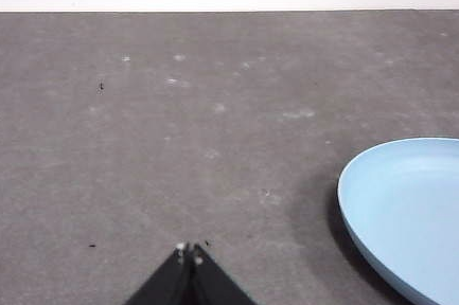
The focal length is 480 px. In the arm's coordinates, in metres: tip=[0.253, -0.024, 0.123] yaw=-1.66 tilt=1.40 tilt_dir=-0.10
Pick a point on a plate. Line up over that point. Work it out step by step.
Plate: pixel (441, 228)
Spot straight below the gripper: below the picture
Offset right in the picture ~ 0.172 m
Offset up in the picture ~ 0.156 m
Picture right, in the arm's axes = (cos(yaw), sin(yaw)) = (cos(-1.66), sin(-1.66)) = (-0.089, -0.996)
Picture up, in the arm's axes = (-sin(yaw), cos(yaw)) = (0.996, -0.089)
Move = offset right * picture right + offset up * picture up = 0.172 * (-0.089, -0.996) + 0.156 * (0.996, -0.089) = (0.140, -0.185) m
New position = tip + move = (0.253, -0.024) + (0.140, -0.185) = (0.393, -0.209) m
Length of the move = sqrt(0.140**2 + (-0.185)**2) = 0.232 m
Lined up before moving (within 0.02 m)? 0.232 >= 0.02, so no
